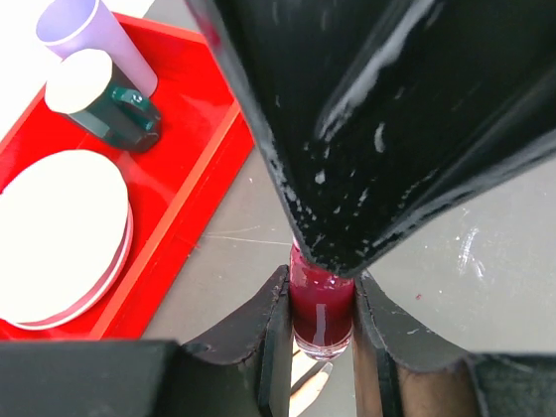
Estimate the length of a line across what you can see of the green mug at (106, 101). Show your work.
Physical size ≈ 7.8 cm
Edges: (89, 132), (123, 74)
Size in the image = √((123 - 89)² + (132 - 74)²) = 67 px
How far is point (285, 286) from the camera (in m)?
0.122
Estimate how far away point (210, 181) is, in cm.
41.4
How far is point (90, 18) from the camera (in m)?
0.425
